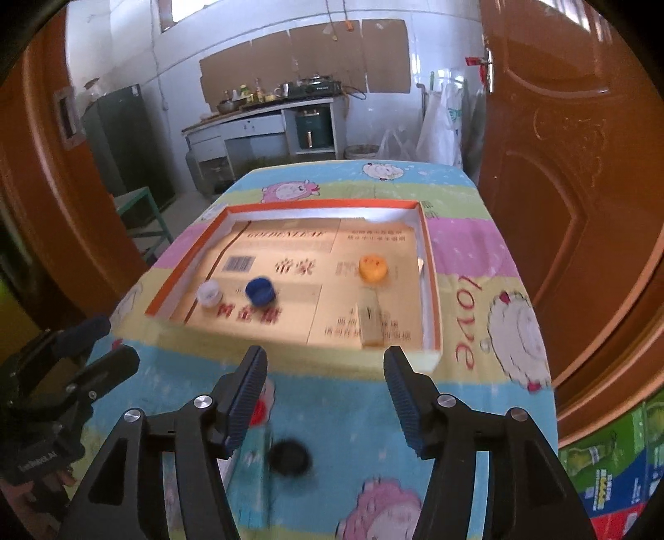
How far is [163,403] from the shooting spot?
0.624 ft

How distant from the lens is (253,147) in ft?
5.999

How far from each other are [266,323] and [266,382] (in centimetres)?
6.2

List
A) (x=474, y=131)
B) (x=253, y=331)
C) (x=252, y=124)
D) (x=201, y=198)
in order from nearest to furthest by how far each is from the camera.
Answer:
(x=253, y=331), (x=474, y=131), (x=252, y=124), (x=201, y=198)

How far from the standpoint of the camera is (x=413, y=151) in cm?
130.5

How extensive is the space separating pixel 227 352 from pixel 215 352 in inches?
0.53

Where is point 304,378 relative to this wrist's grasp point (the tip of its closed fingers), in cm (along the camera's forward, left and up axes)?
(7.3, 2.0, -4.1)

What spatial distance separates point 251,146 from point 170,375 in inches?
81.90

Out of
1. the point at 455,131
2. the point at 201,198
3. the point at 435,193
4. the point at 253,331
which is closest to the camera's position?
the point at 253,331

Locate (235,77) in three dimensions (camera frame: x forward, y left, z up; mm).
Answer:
(1569, 789, 1778)

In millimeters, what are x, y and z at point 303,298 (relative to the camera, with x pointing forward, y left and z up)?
(262, 24, -14)

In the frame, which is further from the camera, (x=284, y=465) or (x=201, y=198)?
(x=201, y=198)

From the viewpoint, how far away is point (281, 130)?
57.71 inches

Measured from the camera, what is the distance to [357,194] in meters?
0.422

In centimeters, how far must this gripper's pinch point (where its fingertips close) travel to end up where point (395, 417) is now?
8.9

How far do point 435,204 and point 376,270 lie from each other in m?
0.207

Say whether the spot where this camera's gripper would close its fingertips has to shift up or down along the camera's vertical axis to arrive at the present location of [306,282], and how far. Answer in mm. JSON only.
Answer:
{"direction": "up", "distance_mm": 39}

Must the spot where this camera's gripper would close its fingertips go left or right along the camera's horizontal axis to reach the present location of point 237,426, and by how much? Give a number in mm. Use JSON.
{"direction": "left", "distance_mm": 31}

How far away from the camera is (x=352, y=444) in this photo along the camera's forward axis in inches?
6.25

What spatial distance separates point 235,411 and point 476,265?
293mm

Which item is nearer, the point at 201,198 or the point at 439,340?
the point at 439,340

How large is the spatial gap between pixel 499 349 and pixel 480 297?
0.211ft

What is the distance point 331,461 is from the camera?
5.94 inches

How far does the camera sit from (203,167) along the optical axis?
180.2 centimetres

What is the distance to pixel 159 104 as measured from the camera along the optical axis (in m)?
1.743

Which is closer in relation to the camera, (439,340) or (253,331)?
(439,340)

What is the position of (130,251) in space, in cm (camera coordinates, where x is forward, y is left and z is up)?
(32.0, 31.5, 5.2)
